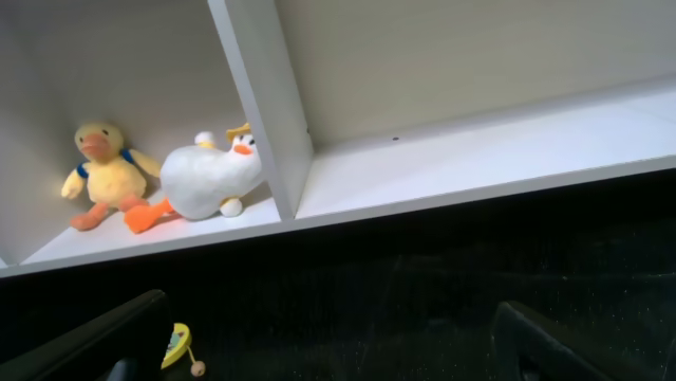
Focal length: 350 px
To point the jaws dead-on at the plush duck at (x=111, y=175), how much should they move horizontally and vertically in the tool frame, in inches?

Left by 11.0 inches and down by 4.1 inches.

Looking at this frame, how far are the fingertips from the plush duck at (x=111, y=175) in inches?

Around 16.8 inches.

